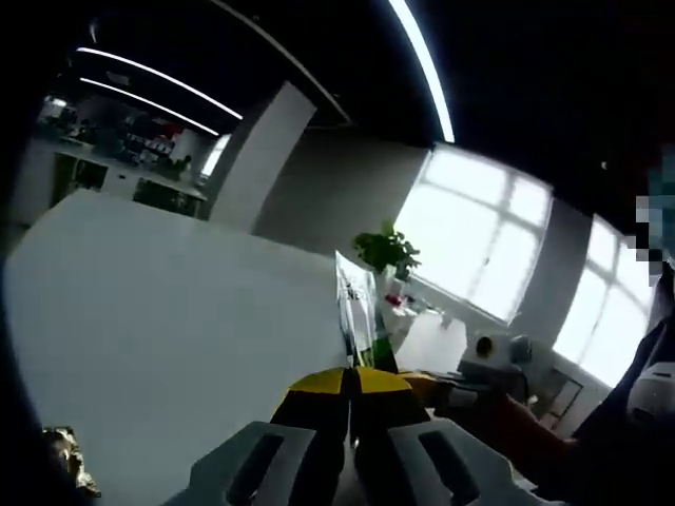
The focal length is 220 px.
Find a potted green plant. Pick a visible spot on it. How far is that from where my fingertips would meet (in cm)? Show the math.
Where the fingertips would meet: pixel (343, 352), depth ≈ 12.4 cm
Potted green plant: pixel (385, 248), depth ≈ 108.7 cm
Forward = object depth - fingertip depth = 108.7 - 12.4 = 96.3 cm
Right of the fingertips ≈ 18.8 cm
Down from the fingertips ≈ -13.7 cm
Distance = sqrt(forward^2 + right^2 + down^2) = sqrt(96.3^2 + 18.8^2 + (-13.7)^2) = 99.1 cm
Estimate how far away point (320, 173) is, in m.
3.265
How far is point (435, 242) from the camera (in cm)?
240.9
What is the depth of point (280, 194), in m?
3.561
